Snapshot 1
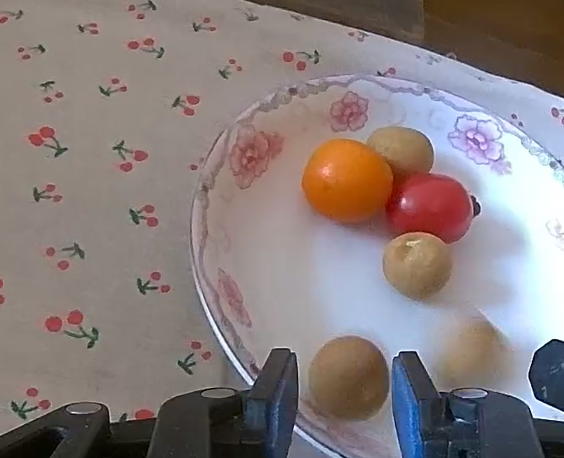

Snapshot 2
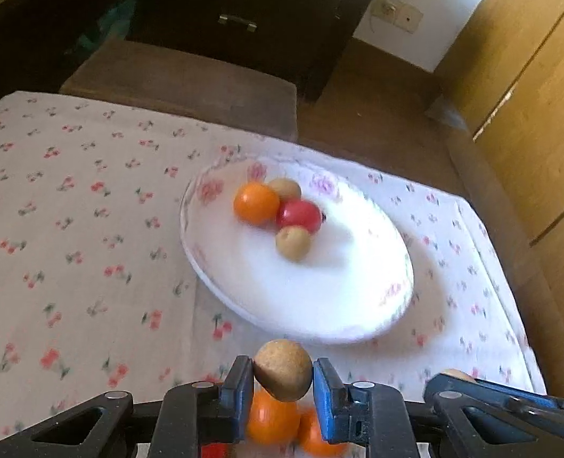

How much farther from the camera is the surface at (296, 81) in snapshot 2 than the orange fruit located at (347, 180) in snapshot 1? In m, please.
0.781
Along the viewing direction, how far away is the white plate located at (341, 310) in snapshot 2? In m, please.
0.289
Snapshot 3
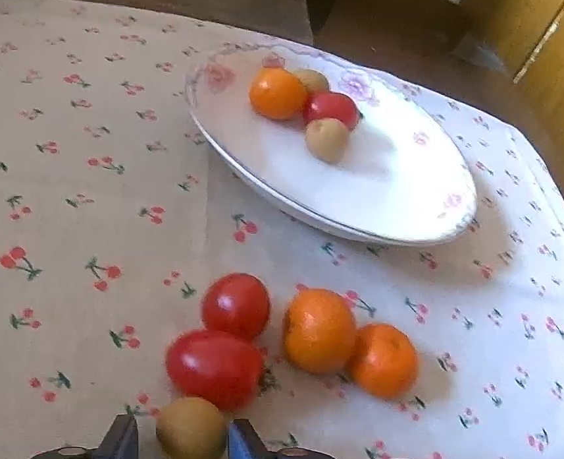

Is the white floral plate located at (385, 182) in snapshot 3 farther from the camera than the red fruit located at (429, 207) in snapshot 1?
Yes.
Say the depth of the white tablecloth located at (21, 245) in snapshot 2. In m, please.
0.234
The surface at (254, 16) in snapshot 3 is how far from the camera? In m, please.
0.433
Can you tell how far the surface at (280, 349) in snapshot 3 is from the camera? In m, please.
0.207
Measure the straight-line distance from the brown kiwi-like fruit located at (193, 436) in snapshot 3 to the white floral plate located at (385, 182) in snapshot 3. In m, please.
0.218
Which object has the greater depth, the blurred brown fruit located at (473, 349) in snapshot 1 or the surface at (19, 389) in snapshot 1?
blurred brown fruit located at (473, 349) in snapshot 1
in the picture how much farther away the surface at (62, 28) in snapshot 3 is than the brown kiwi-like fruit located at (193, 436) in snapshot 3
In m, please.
0.194
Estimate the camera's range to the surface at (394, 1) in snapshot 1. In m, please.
0.371
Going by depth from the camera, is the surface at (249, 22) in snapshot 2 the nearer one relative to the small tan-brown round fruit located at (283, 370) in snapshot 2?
No.
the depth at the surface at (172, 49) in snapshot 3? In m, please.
0.353
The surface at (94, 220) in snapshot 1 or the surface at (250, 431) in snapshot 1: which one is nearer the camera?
surface at (250, 431) in snapshot 1
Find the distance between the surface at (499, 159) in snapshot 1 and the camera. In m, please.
0.279
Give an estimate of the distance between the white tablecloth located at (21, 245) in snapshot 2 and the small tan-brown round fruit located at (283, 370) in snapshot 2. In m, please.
0.209
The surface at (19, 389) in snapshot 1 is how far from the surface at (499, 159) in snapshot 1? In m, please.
0.228
